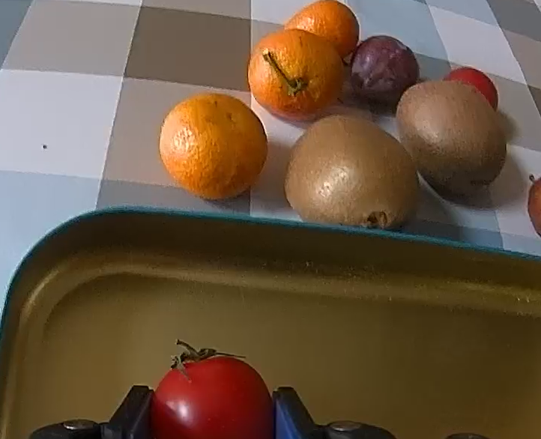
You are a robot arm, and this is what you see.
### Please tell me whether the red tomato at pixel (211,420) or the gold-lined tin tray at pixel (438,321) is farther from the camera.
the gold-lined tin tray

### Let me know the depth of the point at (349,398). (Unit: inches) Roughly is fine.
8 in

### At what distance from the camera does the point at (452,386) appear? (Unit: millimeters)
211 mm

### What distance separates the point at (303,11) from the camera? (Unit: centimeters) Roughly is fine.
27 cm

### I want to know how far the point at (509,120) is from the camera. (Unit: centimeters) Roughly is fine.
32 cm

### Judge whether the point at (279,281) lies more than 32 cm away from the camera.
no

